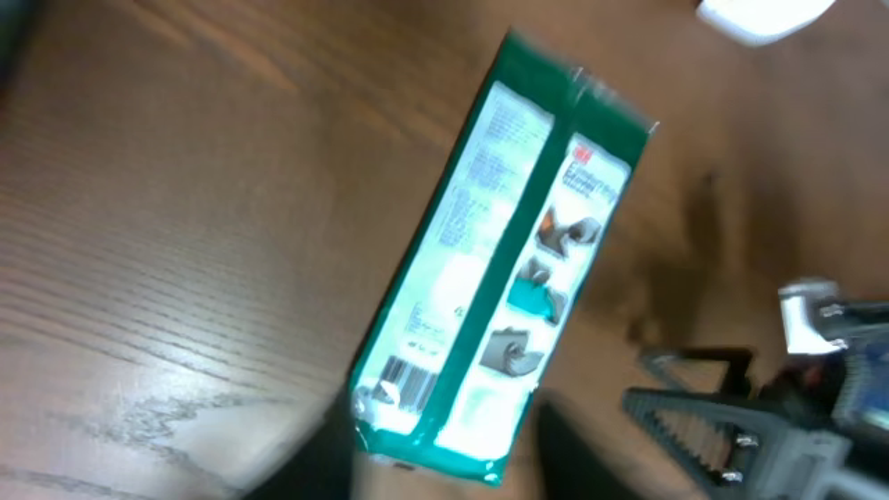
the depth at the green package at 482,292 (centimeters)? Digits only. 31.2
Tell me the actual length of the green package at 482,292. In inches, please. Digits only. 12.1
